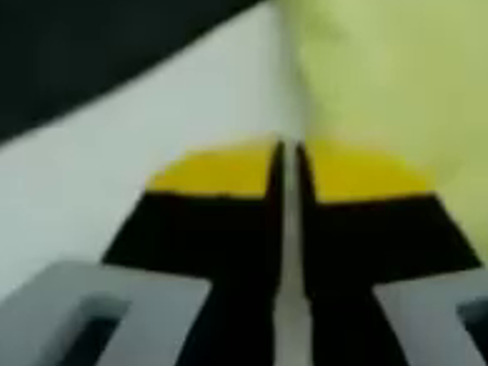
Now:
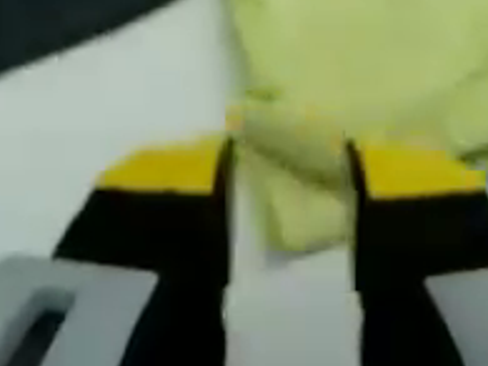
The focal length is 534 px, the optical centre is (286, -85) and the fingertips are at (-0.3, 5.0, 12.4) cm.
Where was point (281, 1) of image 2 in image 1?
[354, 18]
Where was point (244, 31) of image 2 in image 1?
[314, 77]
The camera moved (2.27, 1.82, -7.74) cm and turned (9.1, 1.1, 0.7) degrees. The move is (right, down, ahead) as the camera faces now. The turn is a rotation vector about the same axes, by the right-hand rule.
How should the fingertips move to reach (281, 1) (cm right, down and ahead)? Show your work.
Match in image 1: (354, 18)
Lens distortion: small
Without the rotation = (354, 18) rotated by (-9.1, -1.1, -0.7) degrees = (348, 108)
Disparity in y = 108 - 1 = 107 px
Pixels from centre = 108 - (-85) = 193 px
Depth = (focal length * move down - pixels from centre * move ahead) / disparity = (534 * 1.82 - 193 * (-7.74)) / 107 = (971.88 - (-1493.82)) / 107 = 2465.7 / 107 = 23.0 cm
Right of the camera = (x - centre x) * depth / focal length = (281 - 286) * 23.0 / 534 = -0.2 cm
Down from the camera = (y - centre y) * depth / focal length = (1 - (-85)) * 23.0 / 534 = 3.7 cm
From the fingertips = (right, down, depth) - fingertips = (-0.2, 3.7, 23.0) - (-0.3, 5.0, 12.4) = (0.1, -1.3, 10.6) cm
If I closed now, would that point be between the fingertips? no
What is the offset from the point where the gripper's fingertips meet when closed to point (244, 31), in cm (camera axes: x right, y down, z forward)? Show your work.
Match in image 1: (314, 77)
Lens distortion: small
Without the rotation = (314, 77) rotated by (-9.1, -1.1, -0.7) degrees = (308, 175)
Disparity in y = 175 - 31 = 144 px
Pixels from centre = 175 - (-85) = 260 px
Depth = (focal length * move down - pixels from centre * move ahead) / disparity = (534 * 1.82 - 260 * (-7.74)) / 144 = (971.88 - (-2012.4)) / 144 = 2984.28 / 144 = 20.7 cm
Right of the camera = (x - centre x) * depth / focal length = (244 - 286) * 20.7 / 534 = -1.6 cm
Down from the camera = (y - centre y) * depth / focal length = (31 - (-85)) * 20.7 / 534 = 4.5 cm
From the fingertips = (right, down, depth) - fingertips = (-1.6, 4.5, 20.7) - (-0.3, 5.0, 12.4) = (-1.3, -0.5, 8.3) cm
If I closed now, would that point be between the fingertips? no
